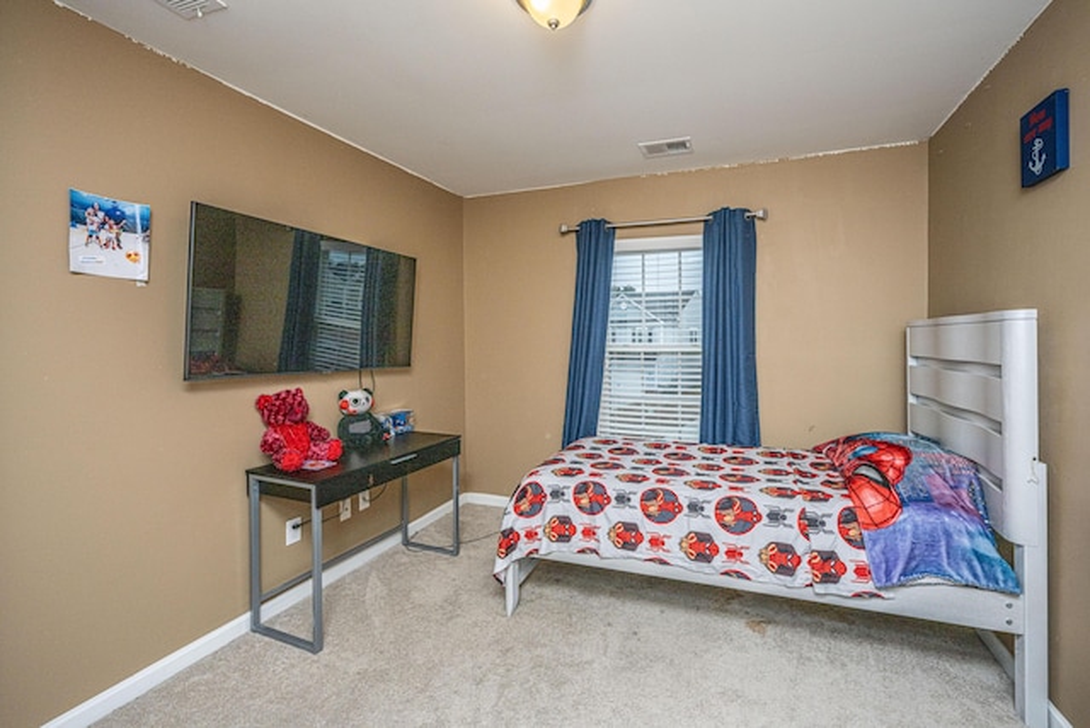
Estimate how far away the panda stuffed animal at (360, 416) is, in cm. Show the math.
Edge pixels: (363, 387), (363, 451)
Actual size ≈ 35.1 cm
Size in pixels = 451 - 387 = 64 px
Focal length ≈ 510 px
Depth = focal length × actual size / size in pixels = 510 × 35.1 / 64 = 279.7 cm
